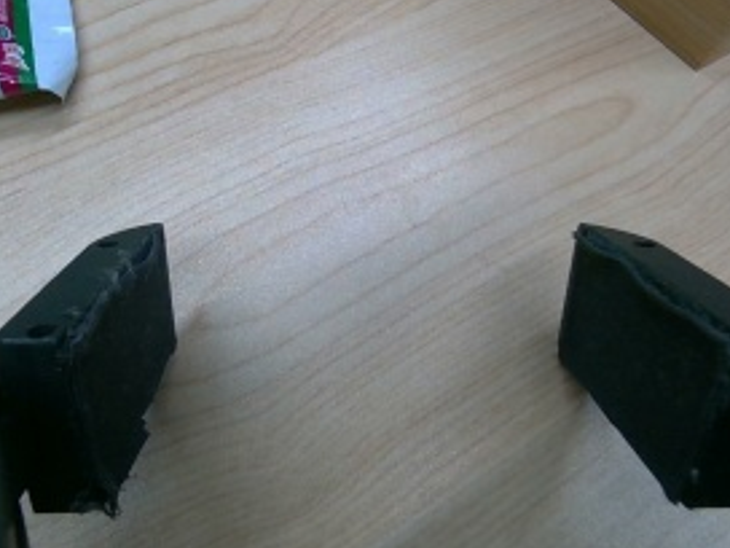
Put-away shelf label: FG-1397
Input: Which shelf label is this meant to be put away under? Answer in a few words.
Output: FG-1397
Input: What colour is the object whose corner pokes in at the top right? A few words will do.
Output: Golden brown
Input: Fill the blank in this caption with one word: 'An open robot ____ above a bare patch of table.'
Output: Gripper
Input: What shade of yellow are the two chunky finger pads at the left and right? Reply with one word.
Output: Black
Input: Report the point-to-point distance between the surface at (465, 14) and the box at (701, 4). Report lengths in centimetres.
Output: 5.0 cm.
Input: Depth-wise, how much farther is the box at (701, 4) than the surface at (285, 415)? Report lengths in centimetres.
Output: 3.3 cm.
